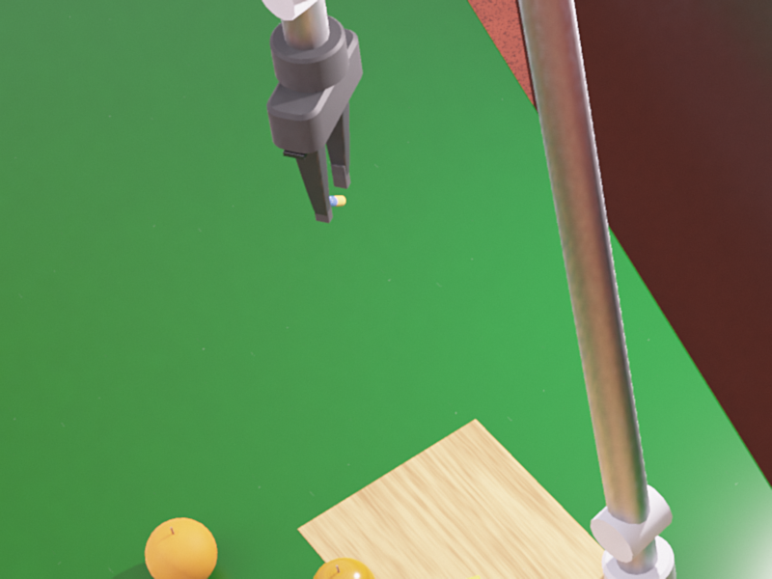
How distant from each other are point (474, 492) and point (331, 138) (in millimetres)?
427

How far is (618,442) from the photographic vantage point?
7.232 ft

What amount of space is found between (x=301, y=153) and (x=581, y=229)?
345 mm

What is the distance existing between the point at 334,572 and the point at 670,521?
0.341 meters

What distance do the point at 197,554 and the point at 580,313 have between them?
0.567 metres

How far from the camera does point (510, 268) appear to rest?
8.943ft

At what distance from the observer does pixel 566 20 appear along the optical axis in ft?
6.081

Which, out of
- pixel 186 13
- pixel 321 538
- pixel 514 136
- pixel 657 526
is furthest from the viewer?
pixel 186 13

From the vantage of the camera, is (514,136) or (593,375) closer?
(593,375)

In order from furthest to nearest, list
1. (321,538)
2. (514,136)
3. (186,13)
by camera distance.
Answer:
(186,13) → (514,136) → (321,538)

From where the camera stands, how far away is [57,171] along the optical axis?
2987 mm

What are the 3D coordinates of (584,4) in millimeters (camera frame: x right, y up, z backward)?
(281, 404, -3351)

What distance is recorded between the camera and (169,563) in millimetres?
2436

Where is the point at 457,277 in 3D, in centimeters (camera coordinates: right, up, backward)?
(8.3, 1.4, -273.1)

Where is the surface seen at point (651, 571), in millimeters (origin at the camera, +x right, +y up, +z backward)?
(264, -280, -2347)

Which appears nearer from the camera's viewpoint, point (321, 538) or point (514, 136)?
point (321, 538)

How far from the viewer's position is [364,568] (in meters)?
2.391

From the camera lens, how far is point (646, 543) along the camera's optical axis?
7.563ft

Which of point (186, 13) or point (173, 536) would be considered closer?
point (173, 536)

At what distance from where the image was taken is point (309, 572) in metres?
2.468

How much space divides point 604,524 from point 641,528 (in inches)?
1.40

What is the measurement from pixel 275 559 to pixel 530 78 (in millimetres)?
1585

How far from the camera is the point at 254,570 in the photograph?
8.144 ft
